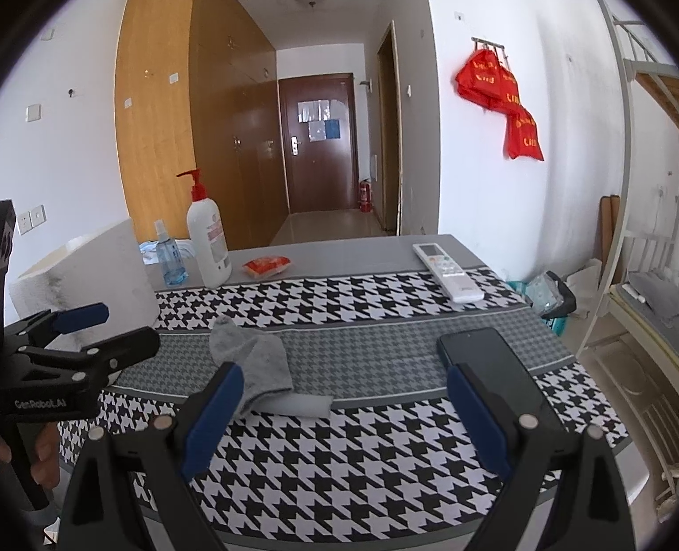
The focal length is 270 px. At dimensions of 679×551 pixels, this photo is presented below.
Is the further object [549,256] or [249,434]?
[549,256]

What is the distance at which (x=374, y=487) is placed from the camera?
0.144 m

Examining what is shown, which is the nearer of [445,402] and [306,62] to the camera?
[445,402]

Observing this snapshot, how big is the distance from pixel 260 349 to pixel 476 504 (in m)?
0.227

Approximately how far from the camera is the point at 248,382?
0.207 metres

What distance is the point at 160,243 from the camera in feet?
1.364

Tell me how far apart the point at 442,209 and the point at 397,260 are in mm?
964

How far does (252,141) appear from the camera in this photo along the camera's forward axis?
220.0cm

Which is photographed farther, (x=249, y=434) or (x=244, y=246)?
(x=244, y=246)

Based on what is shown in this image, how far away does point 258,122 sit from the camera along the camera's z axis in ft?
7.748

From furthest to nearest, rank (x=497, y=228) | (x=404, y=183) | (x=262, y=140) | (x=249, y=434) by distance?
(x=262, y=140) > (x=404, y=183) > (x=497, y=228) > (x=249, y=434)

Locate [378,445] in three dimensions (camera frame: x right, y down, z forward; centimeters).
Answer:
(3.0, 12.9, 17.7)

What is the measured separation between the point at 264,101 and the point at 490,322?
3157 millimetres

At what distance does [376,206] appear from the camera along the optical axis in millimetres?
3307

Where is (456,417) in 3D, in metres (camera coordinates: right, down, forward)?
(0.098, 0.117, 0.188)

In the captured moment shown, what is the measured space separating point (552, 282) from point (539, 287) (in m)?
0.096

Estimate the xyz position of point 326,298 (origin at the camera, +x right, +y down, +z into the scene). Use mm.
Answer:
(-18, 31, 373)

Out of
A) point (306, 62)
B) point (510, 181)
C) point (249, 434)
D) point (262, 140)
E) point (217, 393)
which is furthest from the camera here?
point (306, 62)

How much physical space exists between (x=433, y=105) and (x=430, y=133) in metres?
0.162

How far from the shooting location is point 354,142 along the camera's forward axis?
11.352 feet

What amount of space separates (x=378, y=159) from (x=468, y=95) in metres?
1.987

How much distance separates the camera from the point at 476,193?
1.233 meters

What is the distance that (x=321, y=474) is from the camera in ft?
0.514
